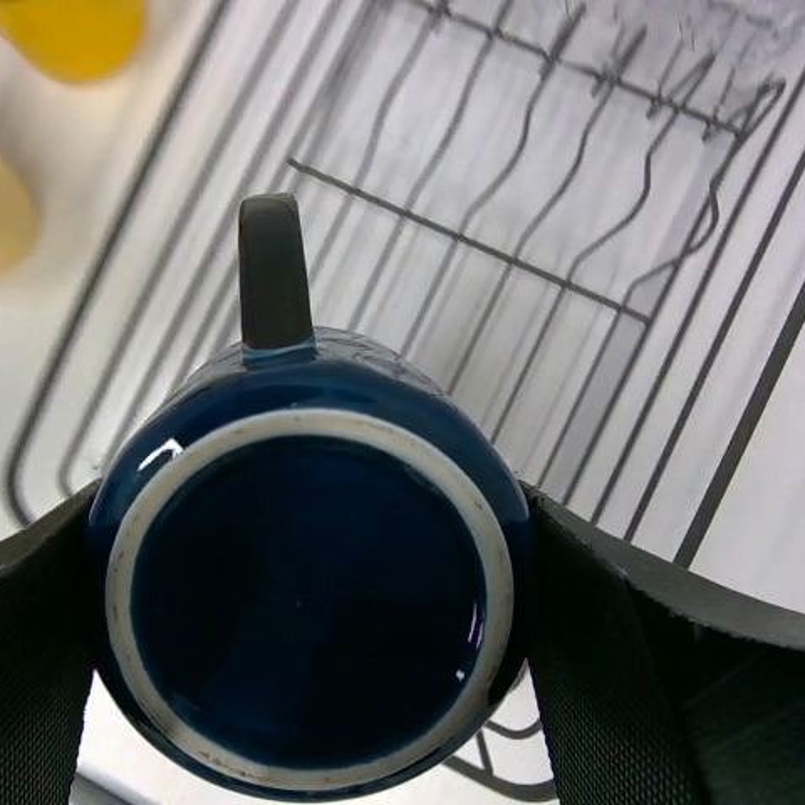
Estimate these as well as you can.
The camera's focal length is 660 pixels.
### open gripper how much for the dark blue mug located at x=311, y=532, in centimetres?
Somewhere near 7.7 centimetres.

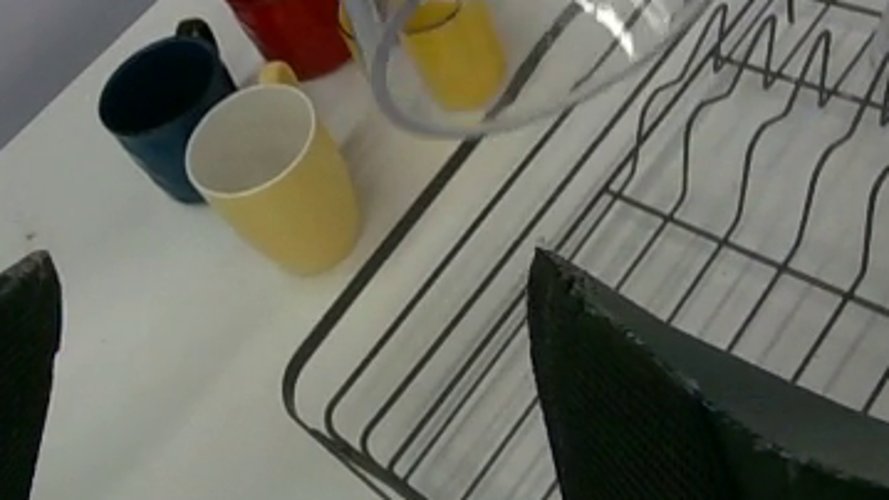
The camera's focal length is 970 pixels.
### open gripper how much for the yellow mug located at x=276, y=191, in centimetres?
Somewhere near 7.5 centimetres.

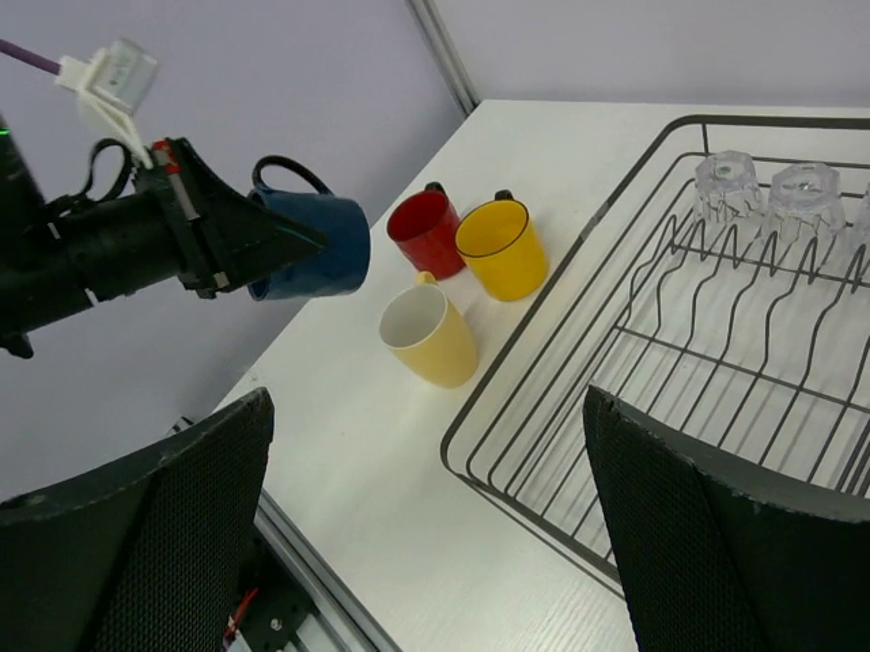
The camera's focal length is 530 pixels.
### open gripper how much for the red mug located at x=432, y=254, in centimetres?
Somewhere near 7.9 centimetres.

